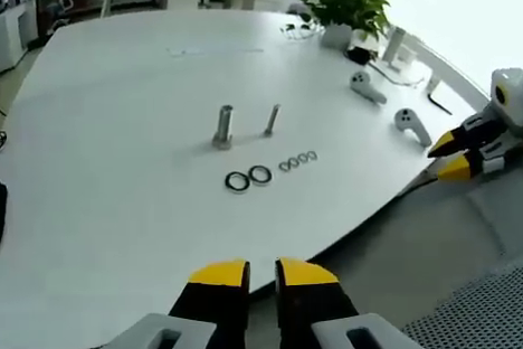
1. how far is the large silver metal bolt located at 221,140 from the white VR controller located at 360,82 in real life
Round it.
48 cm
